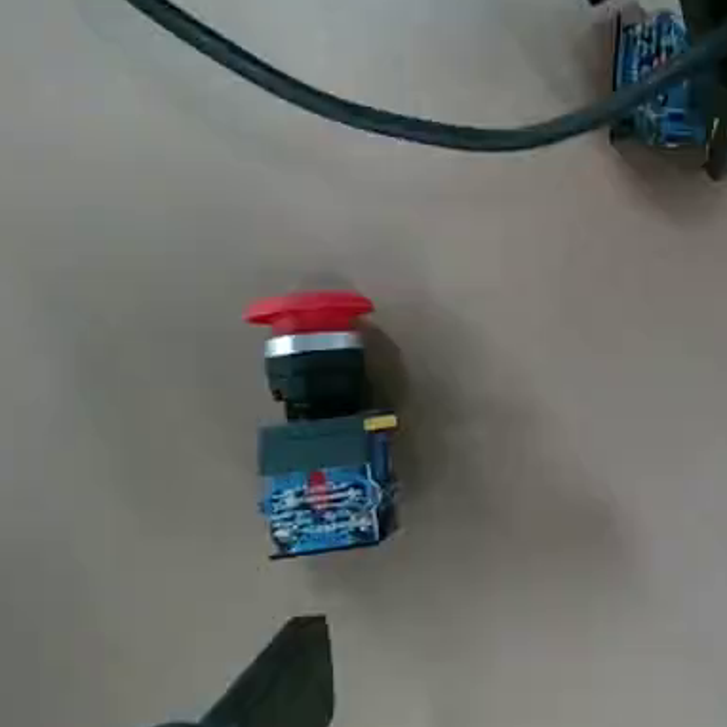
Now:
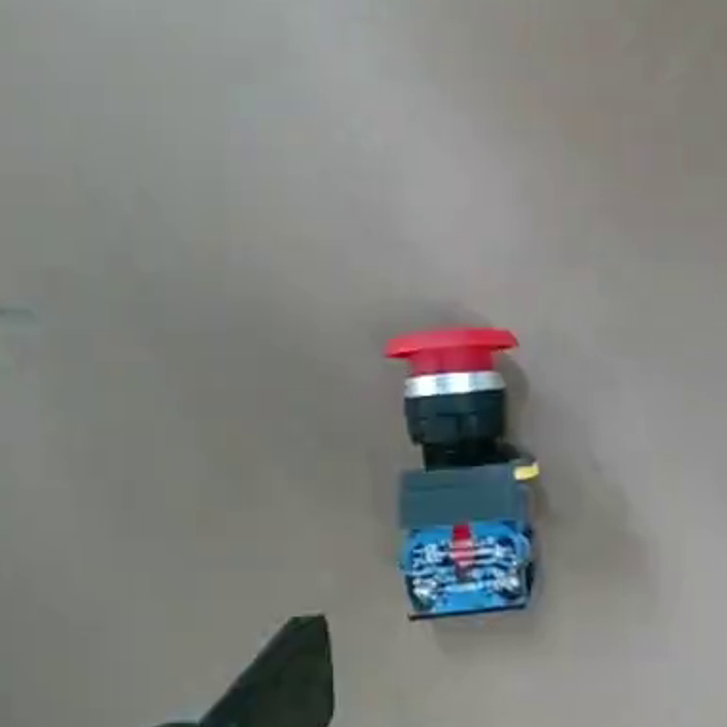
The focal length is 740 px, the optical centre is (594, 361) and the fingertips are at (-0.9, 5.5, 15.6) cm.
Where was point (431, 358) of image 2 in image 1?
[288, 322]
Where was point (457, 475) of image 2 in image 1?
[313, 427]
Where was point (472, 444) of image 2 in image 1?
[330, 398]
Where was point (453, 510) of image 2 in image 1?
[310, 459]
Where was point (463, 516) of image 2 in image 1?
[319, 464]
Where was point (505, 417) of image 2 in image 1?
[364, 372]
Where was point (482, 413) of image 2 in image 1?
[339, 371]
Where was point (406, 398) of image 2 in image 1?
[266, 357]
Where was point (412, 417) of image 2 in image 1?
[271, 375]
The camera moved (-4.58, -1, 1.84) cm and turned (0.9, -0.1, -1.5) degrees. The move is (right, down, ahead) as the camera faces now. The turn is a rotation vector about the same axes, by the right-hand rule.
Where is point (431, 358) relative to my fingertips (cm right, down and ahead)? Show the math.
Match in image 1: (288, 322)
Lens distortion: small
Corrected for the turn = (288, 322) rotated by (-0.9, 0.1, 1.5) degrees = (291, 326)
Shift in x = 291 - 431 = -140 px
Pixels from centre = 291 - 594 = -303 px
Depth = (focal length * move right - pixels from centre * move ahead) / shift = (740 * (-4.58) - (-303) * 1.84) / (-140) = (-3389.2 - (-557.52)) / (-140) = -2831.68 / (-140) = 20.2 cm
Right of the camera = (x - centre x) * depth / focal length = (431 - 594) * 20.2 / 740 = -4.4 cm
Down from the camera = (y - centre y) * depth / focal length = (358 - 361) * 20.2 / 740 = -0.1 cm
From the fingertips = (right, down, depth) - fingertips = (-4.4, -0.1, 20.2) - (-0.9, 5.5, 15.6) = (-3.5, -5.6, 4.6) cm
Between the fingers? no
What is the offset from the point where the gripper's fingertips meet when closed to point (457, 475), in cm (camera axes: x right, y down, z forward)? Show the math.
Match in image 1: (313, 427)
Lens distortion: small
Corrected for the turn = (313, 427) rotated by (-0.9, 0.1, 1.5) degrees = (312, 431)
Shift in x = 312 - 457 = -145 px
Pixels from centre = 312 - 594 = -282 px
Depth = (focal length * move right - pixels from centre * move ahead) / shift = (740 * (-4.58) - (-282) * 1.84) / (-145) = (-3389.2 - (-518.88)) / (-145) = -2870.32 / (-145) = 19.8 cm
Right of the camera = (x - centre x) * depth / focal length = (457 - 594) * 19.8 / 740 = -3.7 cm
Down from the camera = (y - centre y) * depth / focal length = (475 - 361) * 19.8 / 740 = 3.1 cm
From the fingertips = (right, down, depth) - fingertips = (-3.7, 3.1, 19.8) - (-0.9, 5.5, 15.6) = (-2.8, -2.4, 4.2) cm
Between the fingers? no
